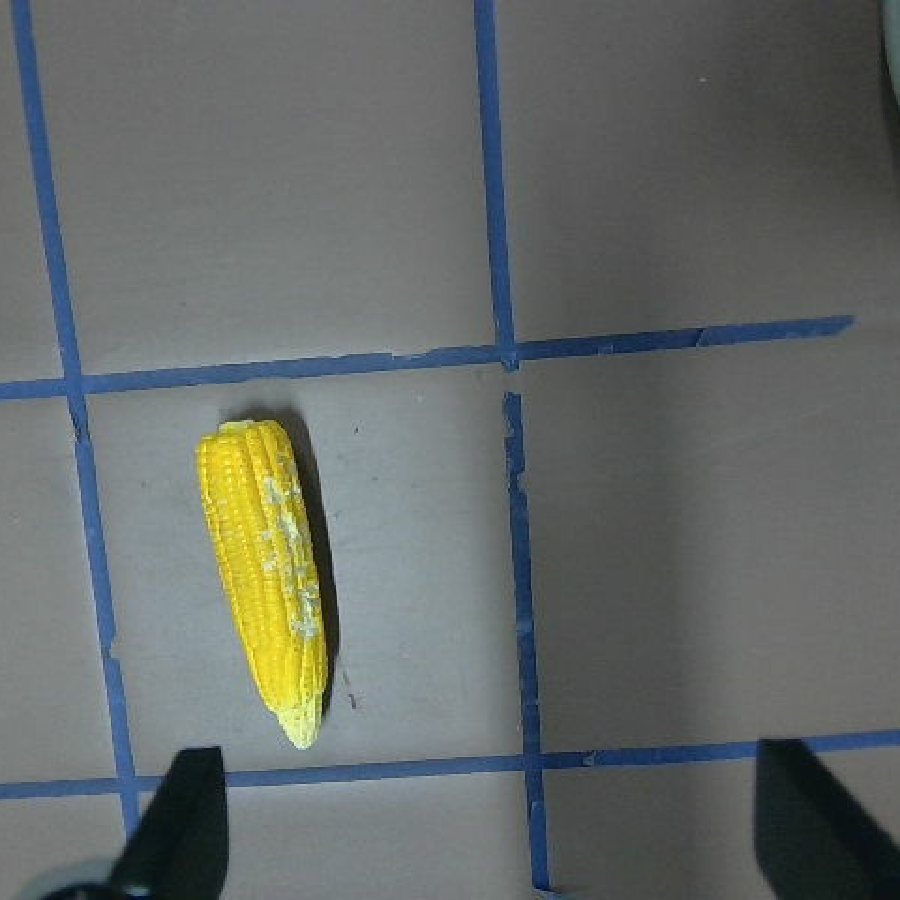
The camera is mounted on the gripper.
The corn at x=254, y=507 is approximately 4.7 cm in width.
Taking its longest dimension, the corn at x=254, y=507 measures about 18.5 cm.
